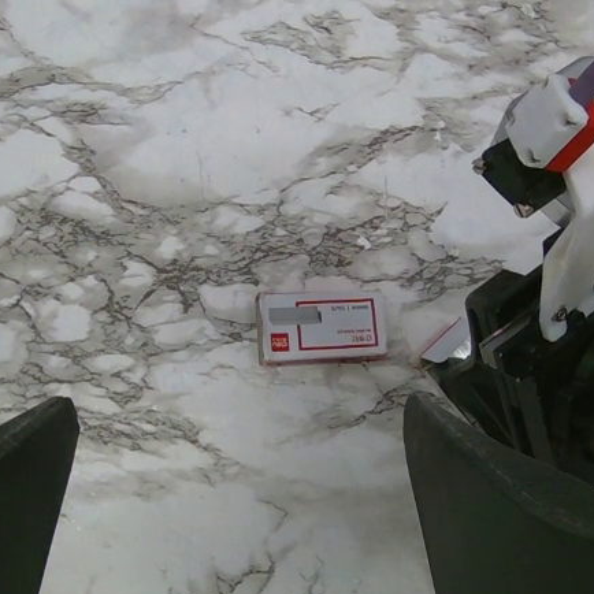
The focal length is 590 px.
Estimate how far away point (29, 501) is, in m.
0.118
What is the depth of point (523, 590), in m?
0.082
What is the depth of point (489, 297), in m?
0.210
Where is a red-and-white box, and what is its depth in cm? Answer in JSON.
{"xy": [319, 327], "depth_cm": 31.8}
